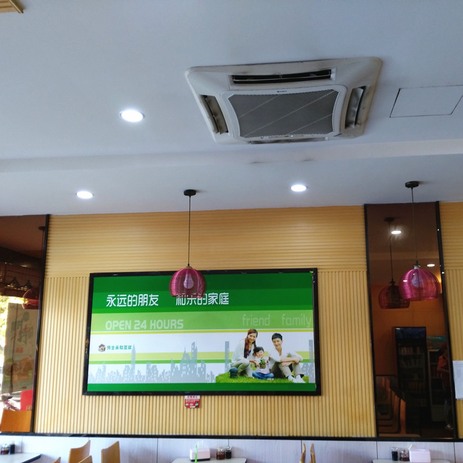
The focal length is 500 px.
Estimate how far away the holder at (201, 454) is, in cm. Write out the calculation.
Edge pixels: (189, 455), (210, 454)
Actual span ≈ 17.4 cm
Apparent span = √((210 − 189)² + (455 − 454)²) = 21 px
Depth = focal length × actual span / apparent span = 500 × 17.4 / 21 = 414.3 cm
